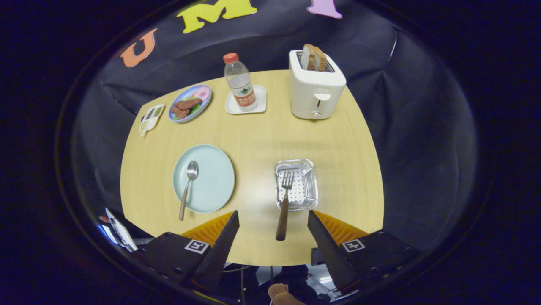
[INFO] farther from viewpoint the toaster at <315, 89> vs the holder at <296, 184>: holder
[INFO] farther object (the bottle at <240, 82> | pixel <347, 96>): pixel <347, 96>
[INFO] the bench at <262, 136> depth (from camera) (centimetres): 38.0
